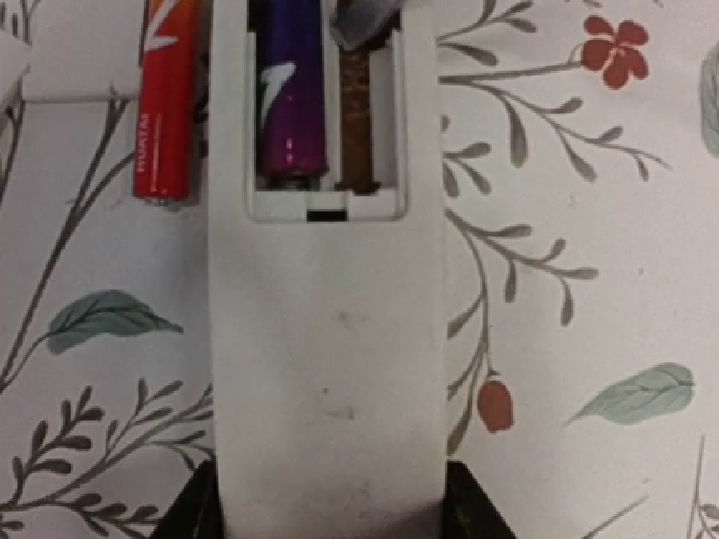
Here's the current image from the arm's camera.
(1) Where in the image can you see a remote control?
Solution: column 329, row 375
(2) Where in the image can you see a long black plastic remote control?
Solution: I can't answer that: there isn't a long black plastic remote control in the photo.
